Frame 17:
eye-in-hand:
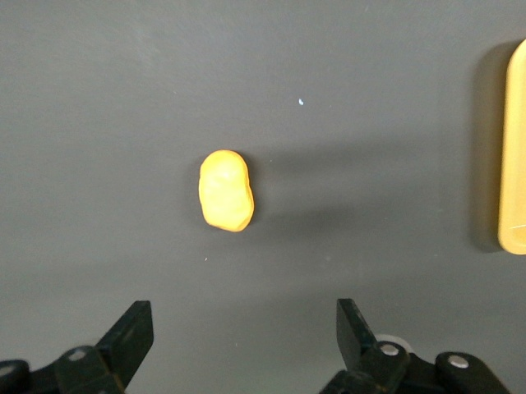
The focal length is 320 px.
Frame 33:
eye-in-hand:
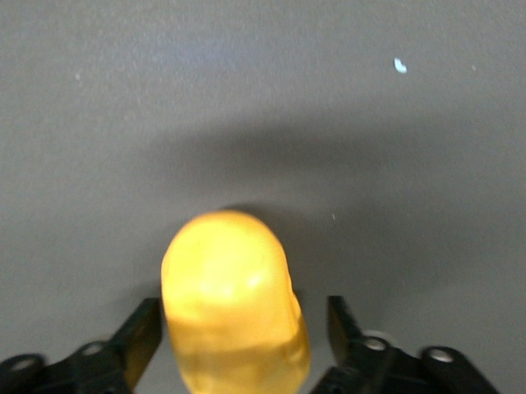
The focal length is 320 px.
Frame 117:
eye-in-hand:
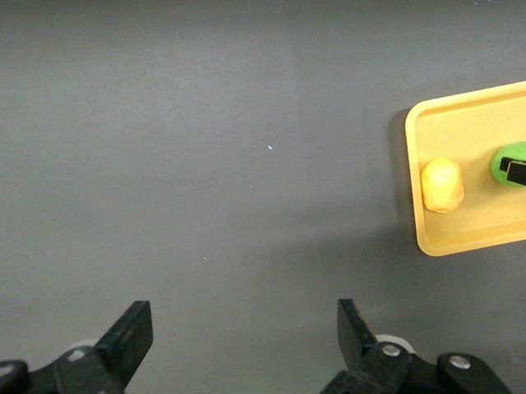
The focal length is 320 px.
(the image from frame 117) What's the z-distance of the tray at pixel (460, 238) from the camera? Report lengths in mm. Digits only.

557

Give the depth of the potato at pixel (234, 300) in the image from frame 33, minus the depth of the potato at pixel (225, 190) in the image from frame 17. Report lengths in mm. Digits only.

-229

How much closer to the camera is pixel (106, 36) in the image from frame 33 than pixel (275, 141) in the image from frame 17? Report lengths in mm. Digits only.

241

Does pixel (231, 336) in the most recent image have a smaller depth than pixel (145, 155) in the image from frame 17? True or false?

false

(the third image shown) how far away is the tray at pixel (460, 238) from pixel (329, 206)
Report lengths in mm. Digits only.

240

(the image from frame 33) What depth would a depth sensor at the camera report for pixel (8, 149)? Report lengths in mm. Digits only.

136

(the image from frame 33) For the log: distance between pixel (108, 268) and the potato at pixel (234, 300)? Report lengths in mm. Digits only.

80

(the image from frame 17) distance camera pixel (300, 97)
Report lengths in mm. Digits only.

354

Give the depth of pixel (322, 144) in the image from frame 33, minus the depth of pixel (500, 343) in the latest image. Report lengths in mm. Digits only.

-466

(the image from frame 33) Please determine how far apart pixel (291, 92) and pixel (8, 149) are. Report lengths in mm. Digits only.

125

